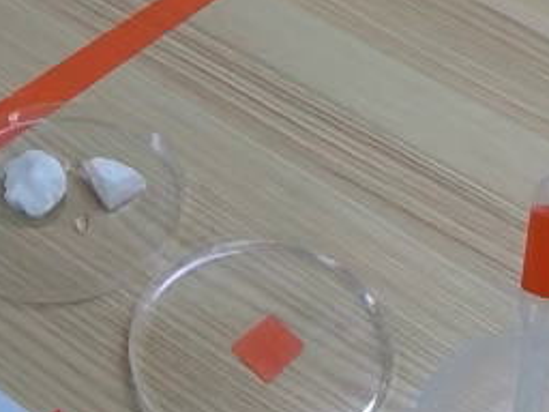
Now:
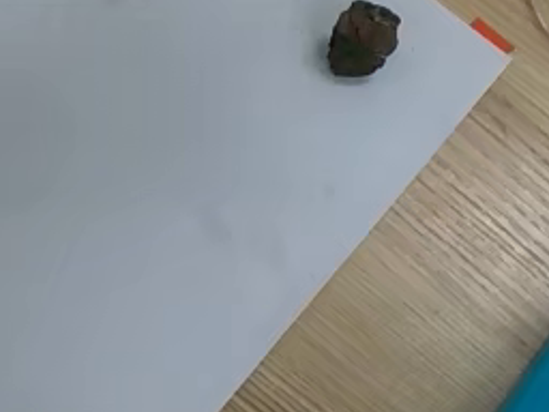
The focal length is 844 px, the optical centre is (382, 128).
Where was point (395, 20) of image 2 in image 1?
out of view
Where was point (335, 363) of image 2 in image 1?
out of view
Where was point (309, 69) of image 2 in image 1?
out of view
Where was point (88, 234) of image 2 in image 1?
out of view
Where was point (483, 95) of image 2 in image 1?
out of view
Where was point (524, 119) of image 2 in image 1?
out of view
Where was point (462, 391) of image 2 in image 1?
out of view
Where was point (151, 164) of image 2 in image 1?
out of view
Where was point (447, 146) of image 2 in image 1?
out of view
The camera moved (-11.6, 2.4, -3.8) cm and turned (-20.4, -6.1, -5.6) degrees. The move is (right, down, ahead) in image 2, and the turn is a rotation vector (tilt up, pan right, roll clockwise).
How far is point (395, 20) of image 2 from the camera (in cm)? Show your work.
In image 1: out of view, so can't triangulate
Estimated depth ~ 30.7 cm
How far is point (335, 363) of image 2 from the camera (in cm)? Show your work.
In image 1: out of view, so can't triangulate
Estimated depth ~ 27.1 cm
